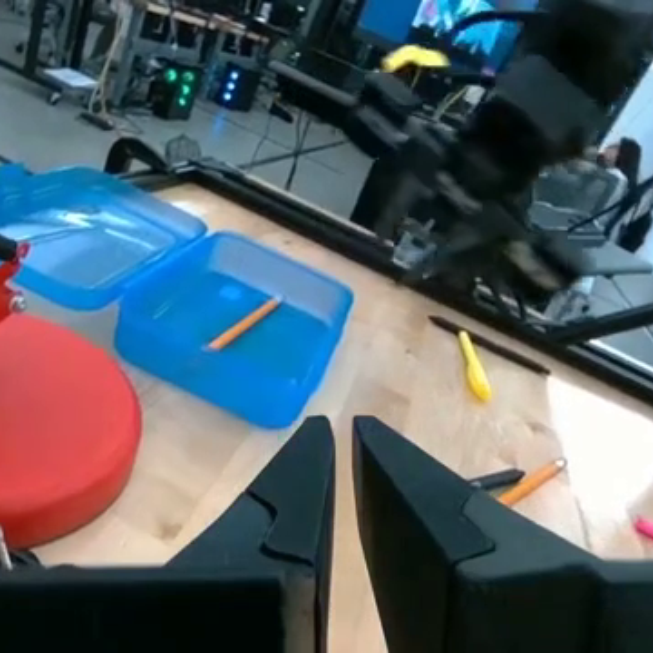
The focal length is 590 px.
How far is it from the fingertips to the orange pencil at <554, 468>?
Roughly 41.7 centimetres.
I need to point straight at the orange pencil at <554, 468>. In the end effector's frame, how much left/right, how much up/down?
20.4 centimetres right, 20.4 centimetres down.
